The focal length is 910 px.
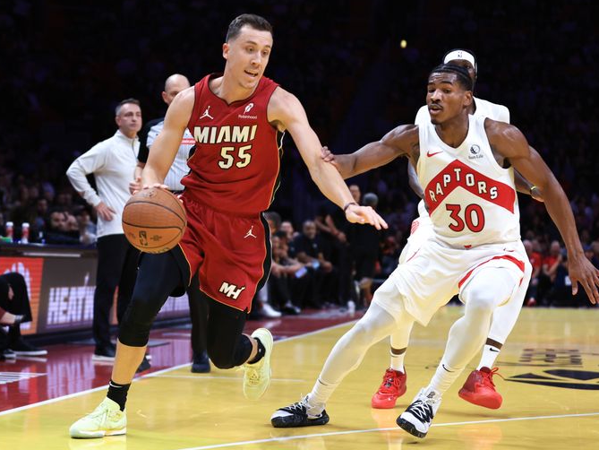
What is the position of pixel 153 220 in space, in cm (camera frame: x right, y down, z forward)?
(-66, -2, 415)

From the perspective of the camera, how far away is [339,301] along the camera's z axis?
16764 millimetres

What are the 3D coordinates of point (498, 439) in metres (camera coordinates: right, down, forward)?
(1.02, 1.10, 4.67)

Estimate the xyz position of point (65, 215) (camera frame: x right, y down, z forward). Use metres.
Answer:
(-2.75, -0.11, 10.73)

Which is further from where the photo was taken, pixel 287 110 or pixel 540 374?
pixel 540 374

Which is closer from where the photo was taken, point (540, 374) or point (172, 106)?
point (172, 106)

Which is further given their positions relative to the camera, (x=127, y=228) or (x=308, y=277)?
(x=308, y=277)

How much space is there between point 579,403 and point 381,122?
1821 centimetres

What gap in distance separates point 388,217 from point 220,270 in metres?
14.7

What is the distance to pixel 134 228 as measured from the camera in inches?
165

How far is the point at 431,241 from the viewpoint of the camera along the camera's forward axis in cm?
506

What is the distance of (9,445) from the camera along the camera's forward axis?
4.26 meters

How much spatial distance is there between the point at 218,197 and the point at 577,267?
1.88 m

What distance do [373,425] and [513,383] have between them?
6.75 ft

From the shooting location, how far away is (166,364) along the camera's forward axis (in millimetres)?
7669

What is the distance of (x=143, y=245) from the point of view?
420 centimetres

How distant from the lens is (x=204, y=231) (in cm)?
460

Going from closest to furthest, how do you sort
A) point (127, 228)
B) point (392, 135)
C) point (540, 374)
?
point (127, 228) → point (392, 135) → point (540, 374)

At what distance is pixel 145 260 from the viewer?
454cm

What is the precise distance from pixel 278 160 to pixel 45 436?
180 centimetres

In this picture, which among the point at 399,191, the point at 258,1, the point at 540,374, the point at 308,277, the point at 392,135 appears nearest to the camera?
the point at 392,135

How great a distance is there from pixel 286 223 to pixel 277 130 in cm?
1046

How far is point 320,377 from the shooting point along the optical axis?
497cm
